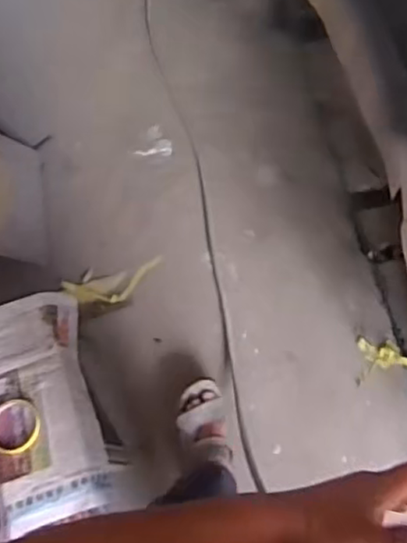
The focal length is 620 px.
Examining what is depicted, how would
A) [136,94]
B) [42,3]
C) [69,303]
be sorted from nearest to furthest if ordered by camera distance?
[69,303] → [136,94] → [42,3]

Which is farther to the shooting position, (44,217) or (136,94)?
(136,94)

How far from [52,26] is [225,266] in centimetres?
104.8

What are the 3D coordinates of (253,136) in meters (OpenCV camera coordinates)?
(0.129, -0.351, 1.581)

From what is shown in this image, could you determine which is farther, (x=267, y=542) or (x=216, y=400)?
(x=216, y=400)

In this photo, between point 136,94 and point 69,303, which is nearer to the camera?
point 69,303

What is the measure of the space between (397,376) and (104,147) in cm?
89.0

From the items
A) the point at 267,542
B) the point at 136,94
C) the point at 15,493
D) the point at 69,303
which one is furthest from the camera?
the point at 136,94

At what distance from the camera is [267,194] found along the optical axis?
1511 mm

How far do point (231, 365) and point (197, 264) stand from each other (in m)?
0.25

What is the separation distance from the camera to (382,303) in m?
1.46

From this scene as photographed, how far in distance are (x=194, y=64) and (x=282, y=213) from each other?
0.53 metres

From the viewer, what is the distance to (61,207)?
1.51m

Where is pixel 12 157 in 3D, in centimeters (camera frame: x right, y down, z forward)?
(-43.1, -26.1, 142.8)

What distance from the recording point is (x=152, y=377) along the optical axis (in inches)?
56.32

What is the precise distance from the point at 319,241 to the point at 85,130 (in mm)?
659

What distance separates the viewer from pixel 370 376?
1372mm

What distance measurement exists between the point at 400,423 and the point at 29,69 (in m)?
1.44

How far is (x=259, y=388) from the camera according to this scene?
141.1 centimetres

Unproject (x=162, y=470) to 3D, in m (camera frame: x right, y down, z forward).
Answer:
(-0.078, 0.393, 1.354)

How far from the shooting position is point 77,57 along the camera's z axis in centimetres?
200.4

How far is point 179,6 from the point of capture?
175.4cm

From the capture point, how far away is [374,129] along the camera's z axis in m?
1.36
